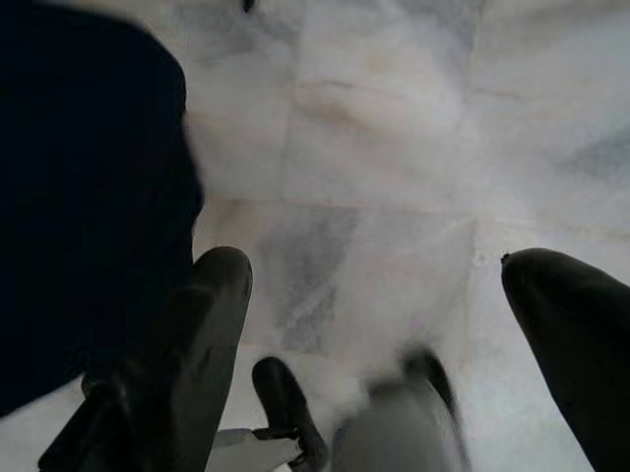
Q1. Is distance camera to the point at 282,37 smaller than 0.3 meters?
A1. No.

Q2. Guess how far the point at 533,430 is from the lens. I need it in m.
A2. Looks like 0.542 meters.

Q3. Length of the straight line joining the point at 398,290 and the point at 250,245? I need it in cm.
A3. Approximately 25.1 centimeters.

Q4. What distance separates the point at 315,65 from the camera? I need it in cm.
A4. It's about 63.7 centimeters away.

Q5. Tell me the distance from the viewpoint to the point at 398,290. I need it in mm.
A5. It's about 595 millimeters away.

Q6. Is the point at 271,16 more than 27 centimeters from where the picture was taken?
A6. Yes.

